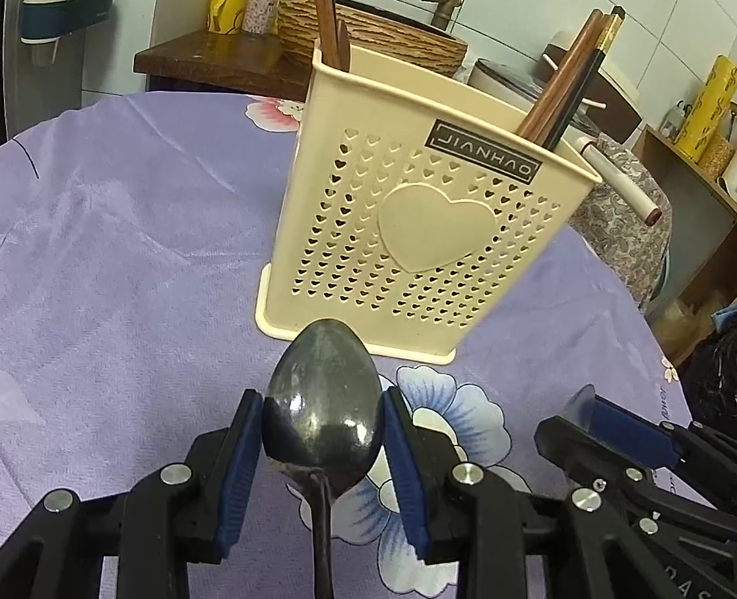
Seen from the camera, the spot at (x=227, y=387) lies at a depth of 7.8 in.
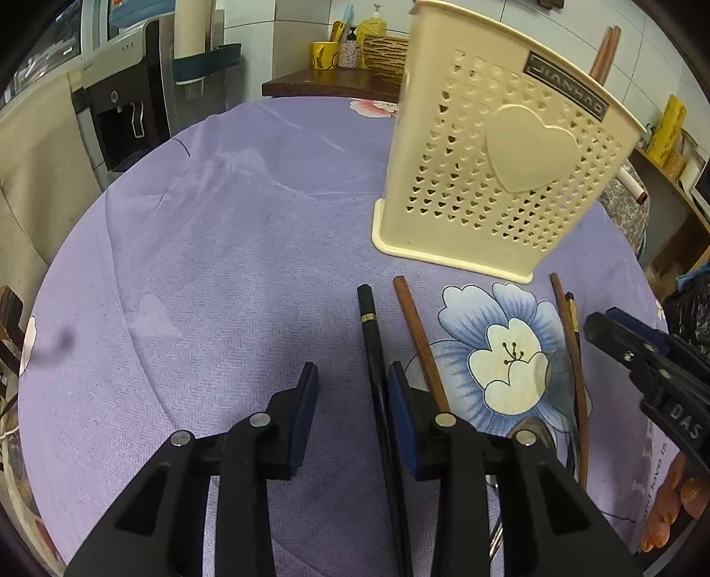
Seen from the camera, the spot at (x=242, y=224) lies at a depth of 7.0 in.
